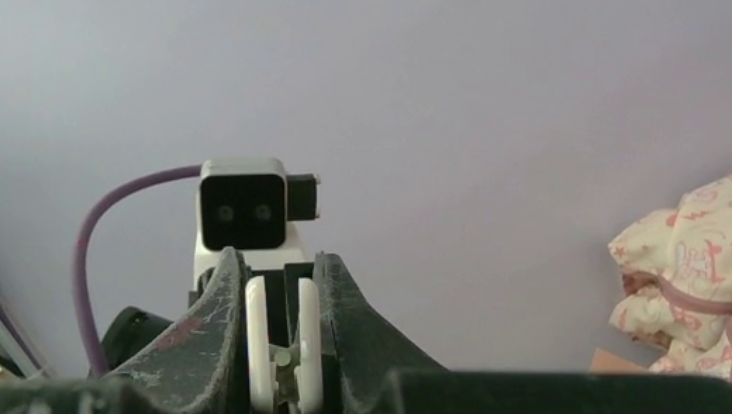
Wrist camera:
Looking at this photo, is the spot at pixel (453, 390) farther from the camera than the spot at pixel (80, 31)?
no

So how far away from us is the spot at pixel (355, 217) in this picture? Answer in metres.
0.664

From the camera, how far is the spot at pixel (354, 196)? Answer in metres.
0.659

